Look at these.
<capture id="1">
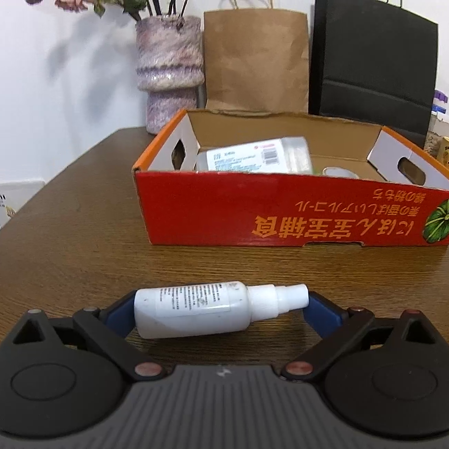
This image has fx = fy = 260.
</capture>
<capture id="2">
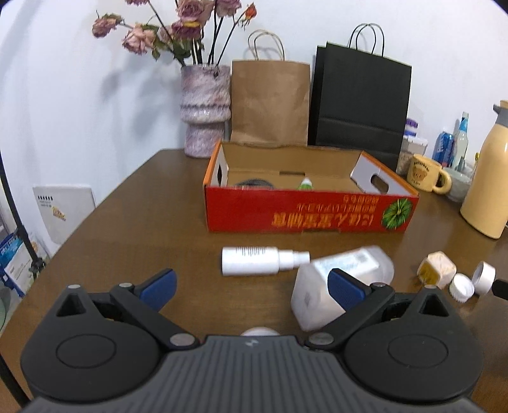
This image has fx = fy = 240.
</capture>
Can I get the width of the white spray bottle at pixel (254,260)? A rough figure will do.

3 centimetres.

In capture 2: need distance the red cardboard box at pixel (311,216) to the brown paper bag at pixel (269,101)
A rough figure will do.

38 centimetres.

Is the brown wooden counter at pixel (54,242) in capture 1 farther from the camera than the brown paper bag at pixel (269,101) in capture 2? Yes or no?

No.

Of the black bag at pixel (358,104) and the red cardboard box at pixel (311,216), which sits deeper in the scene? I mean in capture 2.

The black bag.

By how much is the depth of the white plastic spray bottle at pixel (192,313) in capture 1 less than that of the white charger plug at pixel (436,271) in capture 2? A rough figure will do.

10 centimetres.

